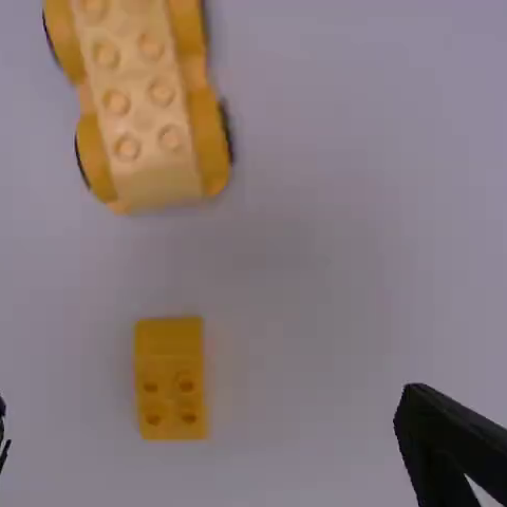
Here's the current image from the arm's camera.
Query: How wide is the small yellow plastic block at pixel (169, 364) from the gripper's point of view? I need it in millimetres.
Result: About 28 millimetres, judging by the image.
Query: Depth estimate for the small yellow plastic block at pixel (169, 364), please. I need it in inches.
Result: It's about 6.7 inches away.
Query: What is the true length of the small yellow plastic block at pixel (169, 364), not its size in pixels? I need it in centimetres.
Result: 5.1 centimetres, roughly.
